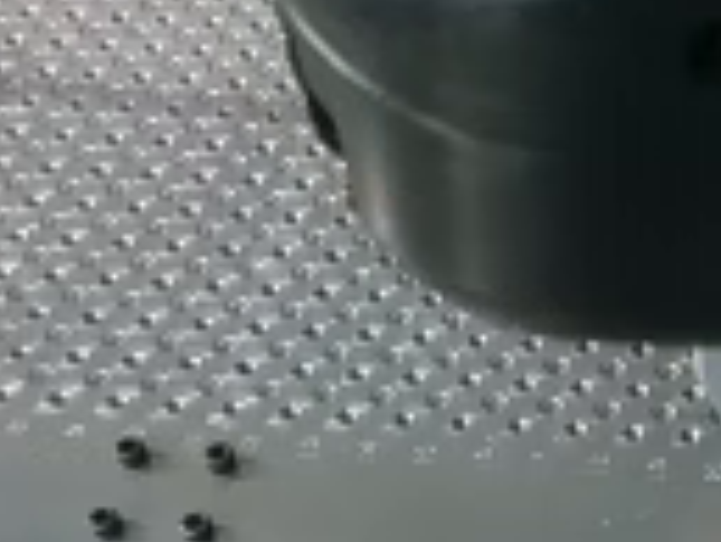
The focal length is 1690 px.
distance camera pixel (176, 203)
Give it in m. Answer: 0.693
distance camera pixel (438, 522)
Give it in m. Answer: 0.561
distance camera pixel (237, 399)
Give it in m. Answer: 0.613
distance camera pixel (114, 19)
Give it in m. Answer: 0.787
